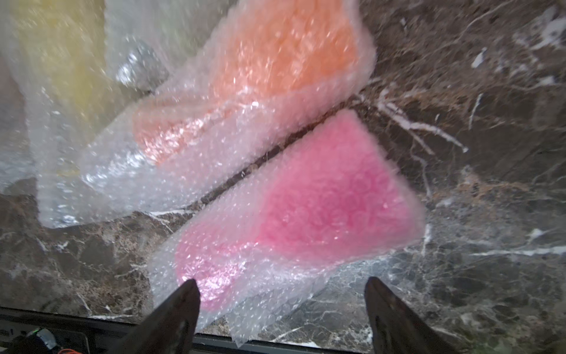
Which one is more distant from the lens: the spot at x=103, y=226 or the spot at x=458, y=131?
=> In this photo, of the spot at x=103, y=226 and the spot at x=458, y=131, the more distant one is the spot at x=103, y=226.
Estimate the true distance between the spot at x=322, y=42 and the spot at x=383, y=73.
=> The direct distance between the spot at x=322, y=42 and the spot at x=383, y=73 works out to 9.4 cm.
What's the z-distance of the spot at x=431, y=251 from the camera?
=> The z-distance from the camera to the spot at x=431, y=251 is 18.1 cm.
